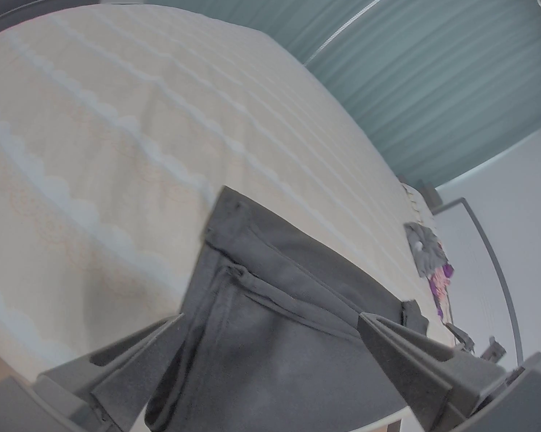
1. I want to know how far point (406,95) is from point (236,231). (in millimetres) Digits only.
1743
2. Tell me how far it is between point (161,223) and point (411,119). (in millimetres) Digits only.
1854
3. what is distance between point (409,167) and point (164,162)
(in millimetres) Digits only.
2063
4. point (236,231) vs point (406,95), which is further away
point (406,95)
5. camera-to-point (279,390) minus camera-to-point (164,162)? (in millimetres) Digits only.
-32
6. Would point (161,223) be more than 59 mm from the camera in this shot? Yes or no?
yes
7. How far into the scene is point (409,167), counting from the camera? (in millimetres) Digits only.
1552
